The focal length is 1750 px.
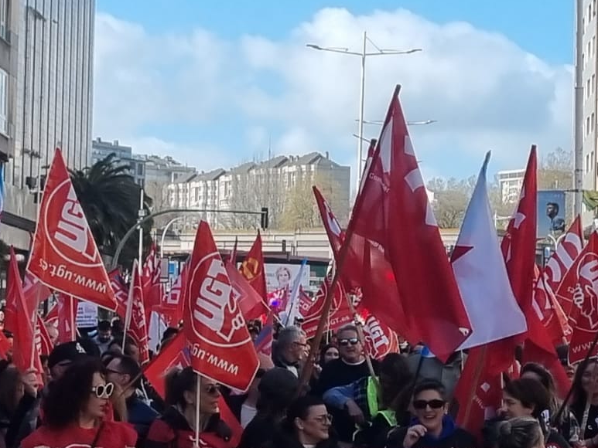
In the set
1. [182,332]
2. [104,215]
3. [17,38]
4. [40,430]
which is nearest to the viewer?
[40,430]

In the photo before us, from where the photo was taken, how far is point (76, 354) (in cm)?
1199

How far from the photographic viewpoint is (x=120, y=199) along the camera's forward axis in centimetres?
7383

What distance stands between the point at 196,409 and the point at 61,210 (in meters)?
5.24

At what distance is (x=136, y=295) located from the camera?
26857mm

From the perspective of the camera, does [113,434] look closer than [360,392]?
Yes

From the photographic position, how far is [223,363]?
10.7 metres

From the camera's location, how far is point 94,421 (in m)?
8.71

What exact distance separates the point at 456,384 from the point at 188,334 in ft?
5.86

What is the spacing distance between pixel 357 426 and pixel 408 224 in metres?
2.47

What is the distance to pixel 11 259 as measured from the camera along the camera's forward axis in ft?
60.5

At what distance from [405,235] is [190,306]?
6.68ft

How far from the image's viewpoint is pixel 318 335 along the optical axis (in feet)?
29.9

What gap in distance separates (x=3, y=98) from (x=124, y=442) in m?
42.3

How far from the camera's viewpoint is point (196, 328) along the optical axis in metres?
10.8

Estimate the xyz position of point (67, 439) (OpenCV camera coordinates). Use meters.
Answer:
(-1.16, 1.08, 8.74)

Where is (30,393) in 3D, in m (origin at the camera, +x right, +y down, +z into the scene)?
(-1.92, 1.21, 12.47)

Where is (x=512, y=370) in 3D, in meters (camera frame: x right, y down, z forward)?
(1.46, 1.01, 12.02)

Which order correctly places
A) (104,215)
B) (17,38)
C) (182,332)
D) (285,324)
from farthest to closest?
(104,215)
(17,38)
(285,324)
(182,332)

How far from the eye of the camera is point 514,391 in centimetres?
942

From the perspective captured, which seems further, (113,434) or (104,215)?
(104,215)

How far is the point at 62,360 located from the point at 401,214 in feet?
12.5
